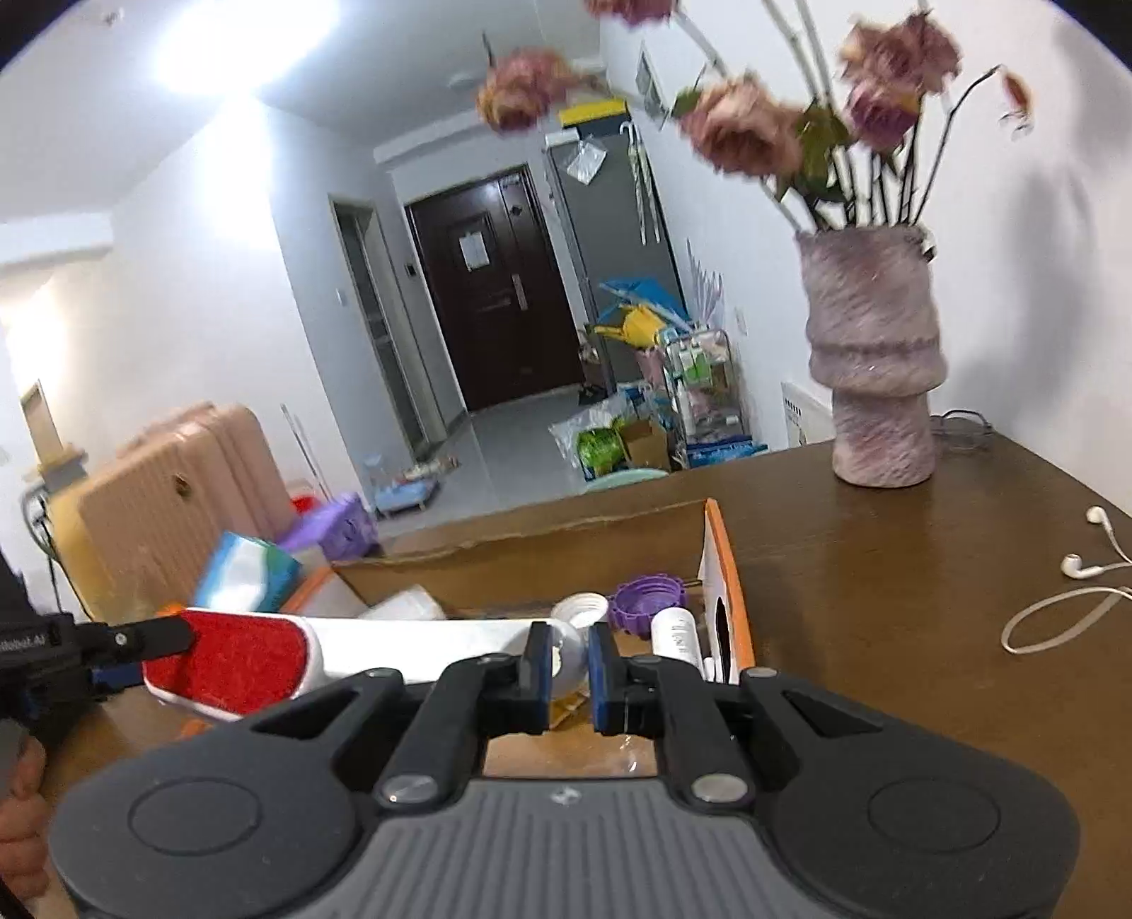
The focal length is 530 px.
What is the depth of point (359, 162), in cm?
331.7
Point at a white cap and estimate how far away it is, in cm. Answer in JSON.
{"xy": [581, 609], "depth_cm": 37.0}
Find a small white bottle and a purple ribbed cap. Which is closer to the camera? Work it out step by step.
Small white bottle: at (676, 633), depth ~ 30.6 cm
Purple ribbed cap: at (648, 601), depth ~ 35.0 cm
Compare the depths: 30.6 < 35.0
Answer: small white bottle
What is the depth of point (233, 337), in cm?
241.4
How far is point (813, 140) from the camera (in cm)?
29.8
